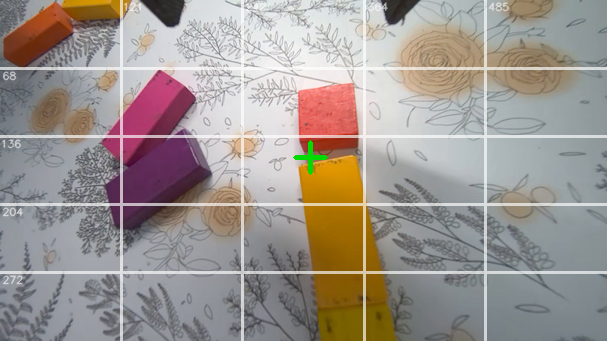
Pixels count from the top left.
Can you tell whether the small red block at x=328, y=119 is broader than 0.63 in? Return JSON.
{"estimate": true}
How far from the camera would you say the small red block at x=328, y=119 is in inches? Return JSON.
{"estimate_in": 5.2}
